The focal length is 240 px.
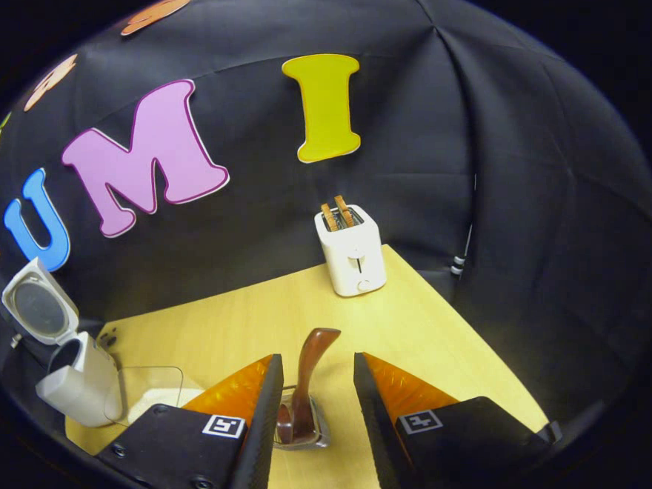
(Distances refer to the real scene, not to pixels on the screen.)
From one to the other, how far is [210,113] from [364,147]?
353 mm

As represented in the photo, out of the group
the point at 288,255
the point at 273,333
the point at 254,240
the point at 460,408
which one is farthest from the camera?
the point at 288,255

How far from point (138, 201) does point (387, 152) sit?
594 millimetres

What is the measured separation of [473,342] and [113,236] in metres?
0.80

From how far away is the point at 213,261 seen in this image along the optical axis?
575 mm

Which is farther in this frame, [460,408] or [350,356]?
[350,356]

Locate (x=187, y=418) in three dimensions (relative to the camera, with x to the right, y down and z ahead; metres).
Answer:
(-0.050, 0.073, 0.053)

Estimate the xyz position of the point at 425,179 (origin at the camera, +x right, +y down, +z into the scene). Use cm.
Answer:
(25.9, -19.1, 55.6)

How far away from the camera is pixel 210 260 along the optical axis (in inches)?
22.47

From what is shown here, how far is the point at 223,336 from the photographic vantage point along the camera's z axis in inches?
19.00

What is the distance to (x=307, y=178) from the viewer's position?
52.9cm

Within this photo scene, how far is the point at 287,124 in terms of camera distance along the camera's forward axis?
42.9cm

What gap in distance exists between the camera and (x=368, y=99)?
1.432 feet

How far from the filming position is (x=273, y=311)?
1.744ft

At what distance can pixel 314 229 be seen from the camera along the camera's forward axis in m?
0.62

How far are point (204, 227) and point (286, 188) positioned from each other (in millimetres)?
220

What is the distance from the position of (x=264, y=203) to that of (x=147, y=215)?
0.28 m

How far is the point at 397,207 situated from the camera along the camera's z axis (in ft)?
2.01

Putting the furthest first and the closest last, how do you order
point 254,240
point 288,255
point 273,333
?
point 288,255 > point 254,240 > point 273,333

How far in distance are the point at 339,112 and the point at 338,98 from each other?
0.04 meters

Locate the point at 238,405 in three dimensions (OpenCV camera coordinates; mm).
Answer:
(-36, 79, 75)

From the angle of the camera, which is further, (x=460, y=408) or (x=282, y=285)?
(x=282, y=285)

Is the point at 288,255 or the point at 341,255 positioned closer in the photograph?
the point at 341,255
